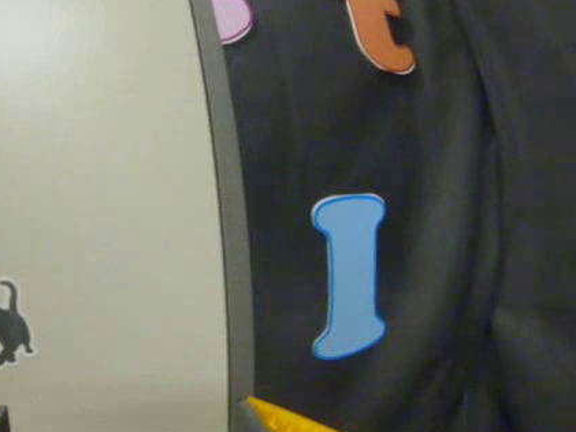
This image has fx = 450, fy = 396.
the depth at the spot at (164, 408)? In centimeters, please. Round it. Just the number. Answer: 23
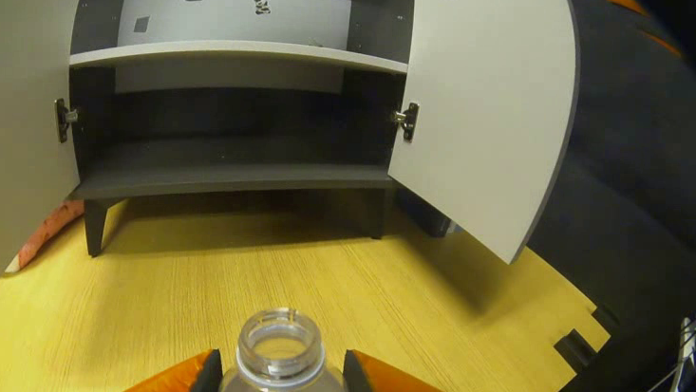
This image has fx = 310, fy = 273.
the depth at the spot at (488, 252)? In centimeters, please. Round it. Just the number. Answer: 49
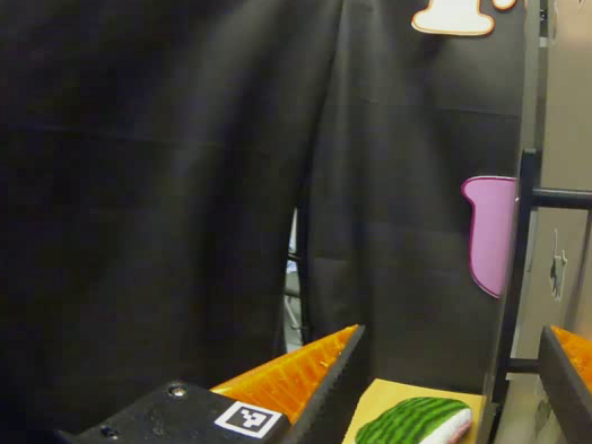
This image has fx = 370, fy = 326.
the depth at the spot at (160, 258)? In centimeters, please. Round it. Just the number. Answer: 47
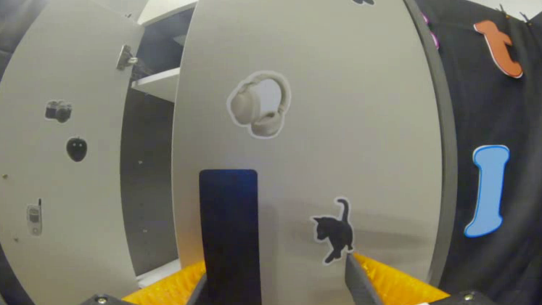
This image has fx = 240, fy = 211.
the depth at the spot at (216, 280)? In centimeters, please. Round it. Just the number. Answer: 11
